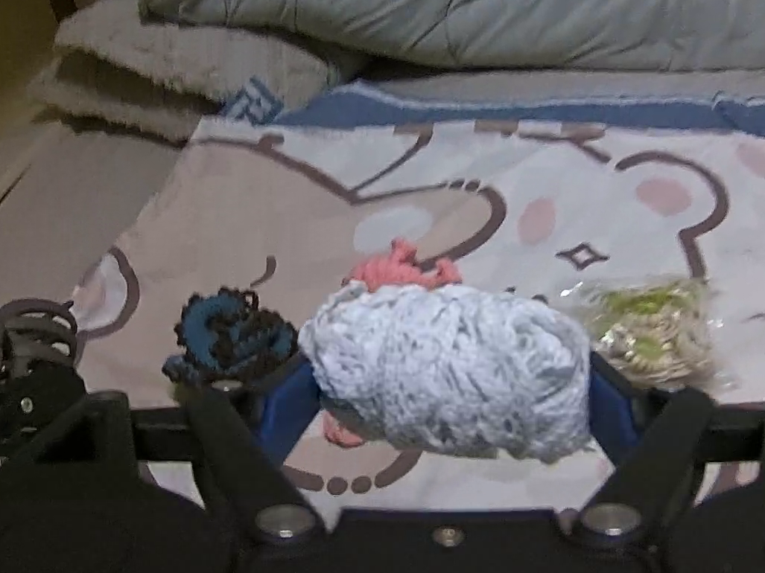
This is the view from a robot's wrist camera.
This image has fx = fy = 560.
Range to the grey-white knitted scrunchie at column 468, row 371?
Approximately 11.3 centimetres.
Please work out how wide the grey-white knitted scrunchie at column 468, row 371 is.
3.9 centimetres wide.
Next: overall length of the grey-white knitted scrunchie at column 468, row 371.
Probably 6.2 centimetres.
